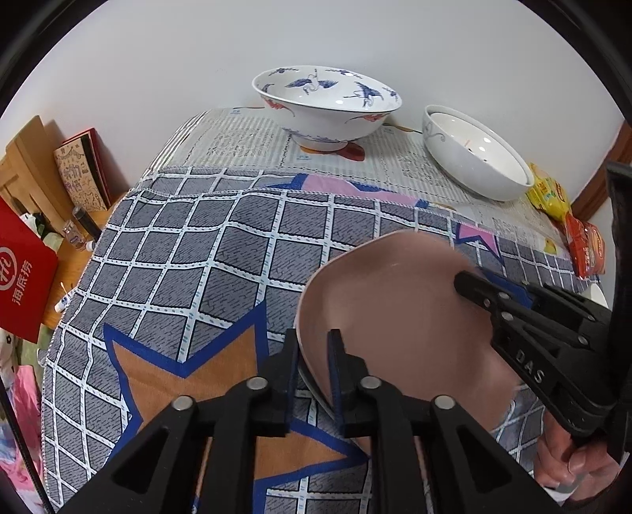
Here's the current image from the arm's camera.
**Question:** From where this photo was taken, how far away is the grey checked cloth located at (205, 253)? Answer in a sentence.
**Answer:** The photo places the grey checked cloth located at (205, 253) at a depth of 0.170 m.

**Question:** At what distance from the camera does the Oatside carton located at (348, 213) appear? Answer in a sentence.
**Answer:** I can't answer that: there isn't an Oatside carton in the photo.

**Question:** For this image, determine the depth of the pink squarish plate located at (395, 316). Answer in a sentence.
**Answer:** The distance from the camera to the pink squarish plate located at (395, 316) is 0.155 m.

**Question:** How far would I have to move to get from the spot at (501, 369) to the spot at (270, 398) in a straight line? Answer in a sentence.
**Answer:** The straight-line distance between the spot at (501, 369) and the spot at (270, 398) is 0.156 m.

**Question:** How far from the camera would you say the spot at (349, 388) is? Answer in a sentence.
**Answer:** From where the picture was taken, the spot at (349, 388) is about 0.076 m away.

